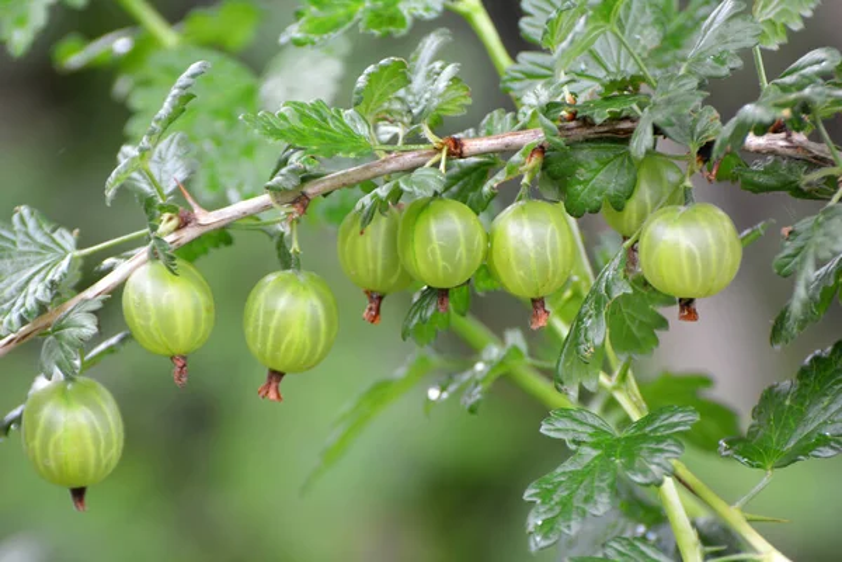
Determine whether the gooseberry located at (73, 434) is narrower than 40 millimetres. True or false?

True

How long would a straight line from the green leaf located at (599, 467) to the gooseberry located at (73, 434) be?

About 93 millimetres

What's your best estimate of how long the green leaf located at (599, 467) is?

About 34 millimetres

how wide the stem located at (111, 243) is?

About 1 millimetre

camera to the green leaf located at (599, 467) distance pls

About 253 millimetres

